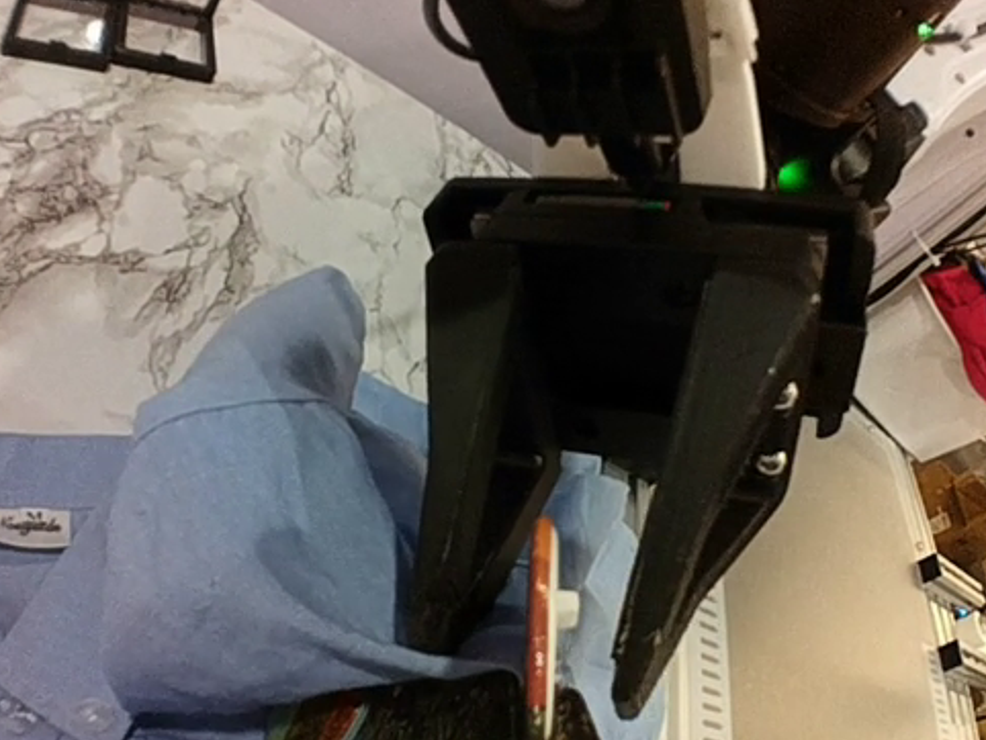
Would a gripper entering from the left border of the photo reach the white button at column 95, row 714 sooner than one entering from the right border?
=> yes
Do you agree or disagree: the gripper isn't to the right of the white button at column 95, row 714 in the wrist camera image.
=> disagree
